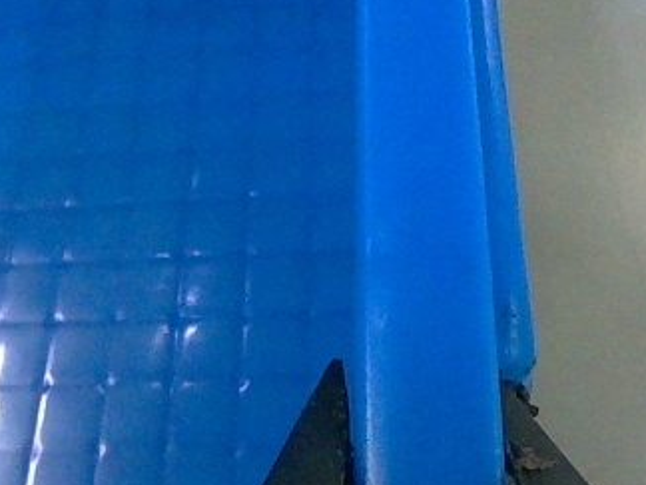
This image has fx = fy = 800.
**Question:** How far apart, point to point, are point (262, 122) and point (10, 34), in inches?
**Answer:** 4.4

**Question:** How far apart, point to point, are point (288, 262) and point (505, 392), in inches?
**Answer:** 7.2

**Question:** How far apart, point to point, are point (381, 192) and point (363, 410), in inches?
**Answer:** 1.1

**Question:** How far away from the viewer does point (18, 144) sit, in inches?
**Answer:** 11.7

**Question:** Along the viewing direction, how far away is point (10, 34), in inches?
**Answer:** 12.4

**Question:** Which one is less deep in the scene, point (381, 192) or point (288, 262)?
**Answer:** point (381, 192)

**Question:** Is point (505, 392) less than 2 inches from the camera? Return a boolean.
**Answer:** False

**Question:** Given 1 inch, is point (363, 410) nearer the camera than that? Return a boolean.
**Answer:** False

